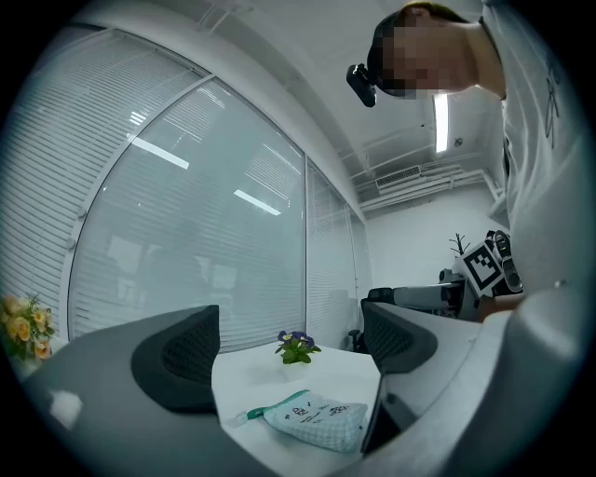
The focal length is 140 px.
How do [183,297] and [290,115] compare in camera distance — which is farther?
[290,115]

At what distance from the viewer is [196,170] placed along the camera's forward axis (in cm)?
49.3

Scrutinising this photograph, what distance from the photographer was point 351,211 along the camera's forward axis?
89.01 inches

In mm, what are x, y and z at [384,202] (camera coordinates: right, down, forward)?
(1787, -696, 2617)

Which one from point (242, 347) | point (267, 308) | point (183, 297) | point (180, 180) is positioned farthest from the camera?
point (267, 308)

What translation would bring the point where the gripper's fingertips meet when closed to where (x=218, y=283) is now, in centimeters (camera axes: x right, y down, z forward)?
(-32.4, 13.6, 38.2)

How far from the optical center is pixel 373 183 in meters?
2.85

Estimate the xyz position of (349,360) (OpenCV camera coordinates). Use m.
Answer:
(0.187, 0.455, 0.394)

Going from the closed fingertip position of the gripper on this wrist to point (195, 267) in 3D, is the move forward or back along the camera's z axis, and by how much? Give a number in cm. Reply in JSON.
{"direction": "forward", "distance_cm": 32.6}

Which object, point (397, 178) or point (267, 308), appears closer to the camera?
point (267, 308)

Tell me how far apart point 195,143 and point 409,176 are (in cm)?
304.7

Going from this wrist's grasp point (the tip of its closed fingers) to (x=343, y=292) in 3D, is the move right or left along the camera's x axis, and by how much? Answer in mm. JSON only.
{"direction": "right", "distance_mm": 447}

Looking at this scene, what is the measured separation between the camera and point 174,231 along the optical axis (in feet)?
1.31

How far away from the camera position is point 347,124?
1.80 meters

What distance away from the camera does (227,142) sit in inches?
25.10

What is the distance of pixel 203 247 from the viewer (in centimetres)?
47.7

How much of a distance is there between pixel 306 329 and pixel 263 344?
0.33 m

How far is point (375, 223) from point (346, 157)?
5.077ft

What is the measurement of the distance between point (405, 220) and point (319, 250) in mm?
2556

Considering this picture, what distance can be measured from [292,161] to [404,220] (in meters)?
2.73

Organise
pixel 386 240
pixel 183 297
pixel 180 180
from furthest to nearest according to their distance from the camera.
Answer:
pixel 386 240, pixel 180 180, pixel 183 297

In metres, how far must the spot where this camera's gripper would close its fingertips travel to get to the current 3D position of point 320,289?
1.00

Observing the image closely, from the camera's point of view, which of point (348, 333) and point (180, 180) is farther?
point (348, 333)

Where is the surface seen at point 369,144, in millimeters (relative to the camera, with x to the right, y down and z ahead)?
(1298, -1675, 2143)

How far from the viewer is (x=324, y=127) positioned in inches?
79.27

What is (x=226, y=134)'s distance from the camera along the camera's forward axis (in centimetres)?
63.7

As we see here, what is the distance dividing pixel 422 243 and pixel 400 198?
3.222 feet
